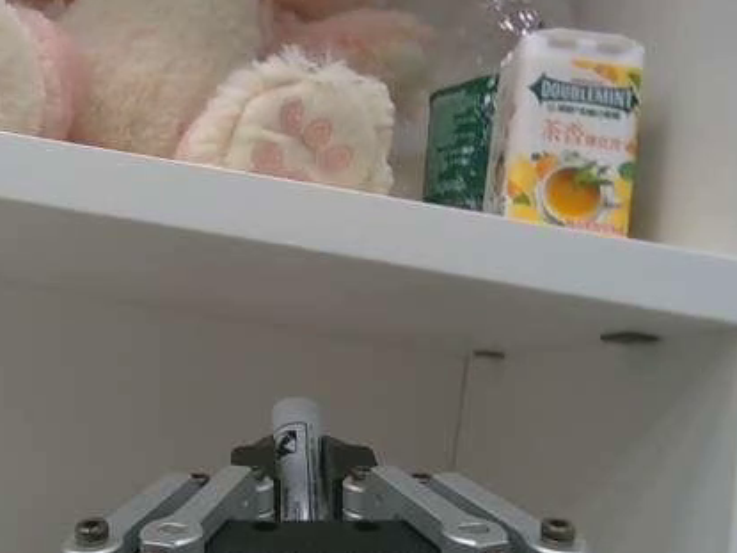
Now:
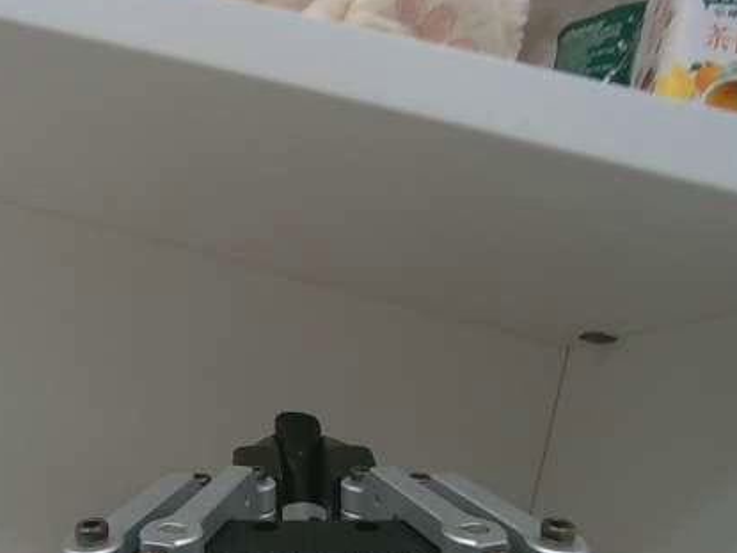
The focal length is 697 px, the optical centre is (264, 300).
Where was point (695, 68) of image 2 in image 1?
[535, 157]
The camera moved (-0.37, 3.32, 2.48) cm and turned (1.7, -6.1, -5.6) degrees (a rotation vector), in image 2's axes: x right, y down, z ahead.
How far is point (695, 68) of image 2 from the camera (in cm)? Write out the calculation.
In image 1: (535, 157)
Lens distortion: small
Corrected for the turn = (535, 157) rotated by (-1.7, 6.1, 5.6) degrees = (635, 204)
Disparity in y = 204 - 68 = 136 px
Pixels from centre = 204 - 300 = -96 px
Depth = (focal length * move down - pixels from centre * move ahead) / disparity = (697 * 3.32 - (-96) * 2.48) / 136 = (2314.04 - (-238.08)) / 136 = 2552.12 / 136 = 18.8 cm
